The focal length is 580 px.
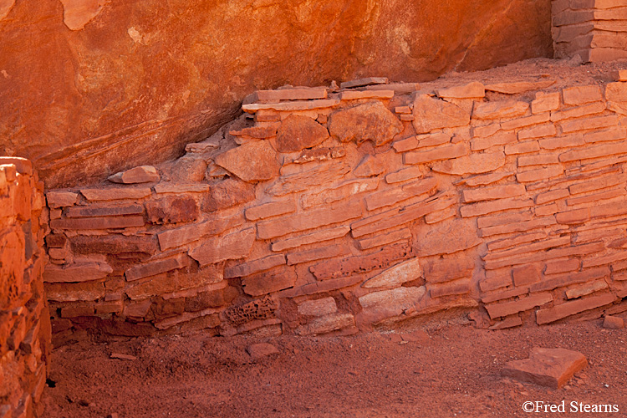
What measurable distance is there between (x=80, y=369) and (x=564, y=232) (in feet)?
10.8

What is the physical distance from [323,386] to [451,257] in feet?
4.40

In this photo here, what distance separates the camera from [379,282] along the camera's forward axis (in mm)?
3887

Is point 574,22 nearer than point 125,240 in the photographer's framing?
No

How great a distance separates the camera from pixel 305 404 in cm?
303

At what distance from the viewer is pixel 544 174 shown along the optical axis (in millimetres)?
4105

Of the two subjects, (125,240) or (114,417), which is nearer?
(114,417)

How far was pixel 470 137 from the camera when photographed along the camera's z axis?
403cm

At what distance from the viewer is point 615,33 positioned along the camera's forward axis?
14.8 feet

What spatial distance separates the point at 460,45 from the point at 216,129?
7.10ft

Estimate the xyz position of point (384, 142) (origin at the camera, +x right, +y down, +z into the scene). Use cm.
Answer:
(47, -44, 390)

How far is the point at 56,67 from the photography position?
3.47 m

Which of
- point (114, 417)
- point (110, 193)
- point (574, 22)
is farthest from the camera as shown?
point (574, 22)

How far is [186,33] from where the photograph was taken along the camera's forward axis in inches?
149

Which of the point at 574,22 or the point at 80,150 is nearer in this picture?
the point at 80,150

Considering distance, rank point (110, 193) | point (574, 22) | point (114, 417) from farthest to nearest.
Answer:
point (574, 22), point (110, 193), point (114, 417)

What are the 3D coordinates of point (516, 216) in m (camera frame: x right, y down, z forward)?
(1.41, 0.06, 4.07)

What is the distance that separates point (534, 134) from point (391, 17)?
1380 mm

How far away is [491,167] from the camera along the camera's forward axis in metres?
4.05

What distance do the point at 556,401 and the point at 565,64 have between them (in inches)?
108

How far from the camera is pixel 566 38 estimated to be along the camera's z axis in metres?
4.69

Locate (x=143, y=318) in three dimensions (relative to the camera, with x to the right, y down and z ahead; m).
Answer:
(-1.04, 0.67, 3.59)

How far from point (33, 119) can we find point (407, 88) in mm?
2426
